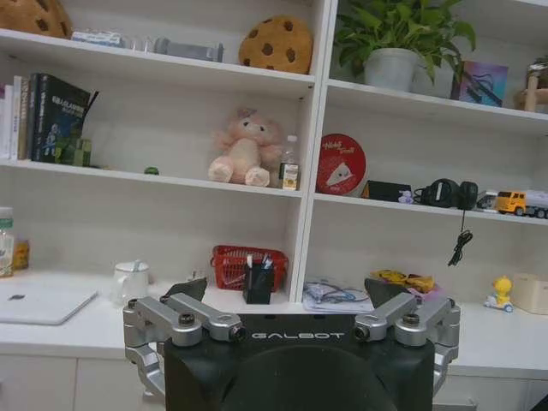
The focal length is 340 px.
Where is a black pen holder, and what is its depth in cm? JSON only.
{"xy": [258, 284], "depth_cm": 99.3}
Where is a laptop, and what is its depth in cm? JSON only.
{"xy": [38, 304], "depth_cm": 80.3}
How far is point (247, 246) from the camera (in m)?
1.262
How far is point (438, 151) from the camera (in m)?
1.316
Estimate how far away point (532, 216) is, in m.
1.195
